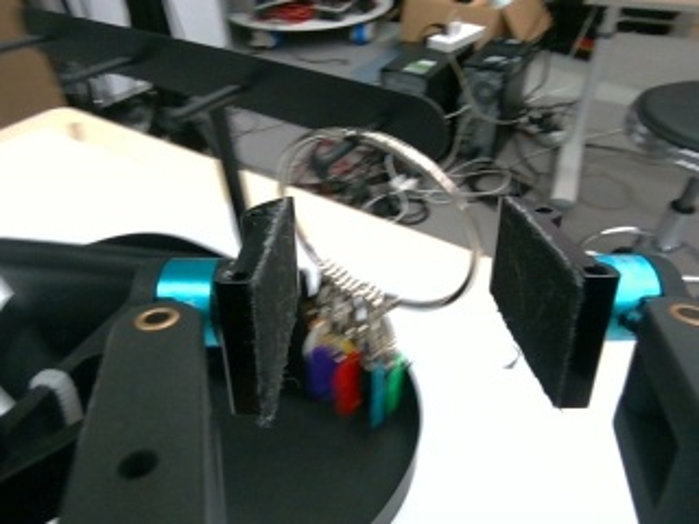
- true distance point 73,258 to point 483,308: 0.263 metres
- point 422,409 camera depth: 0.249 metres
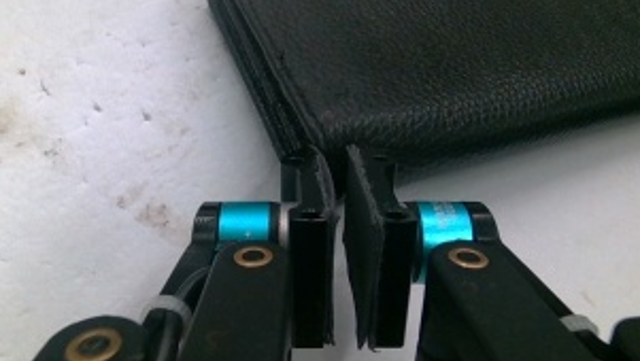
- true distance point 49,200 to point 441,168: 0.108 metres
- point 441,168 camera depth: 0.139 metres
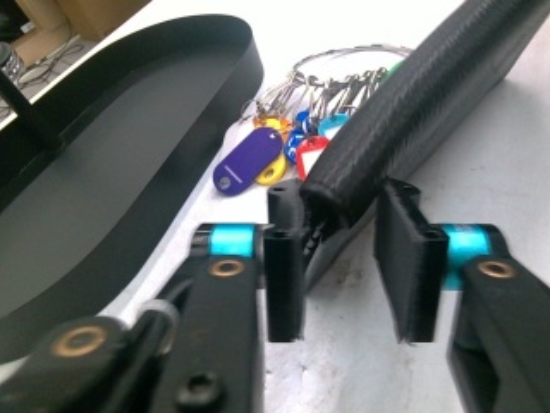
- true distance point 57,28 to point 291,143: 2.735 metres
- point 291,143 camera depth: 0.215 metres
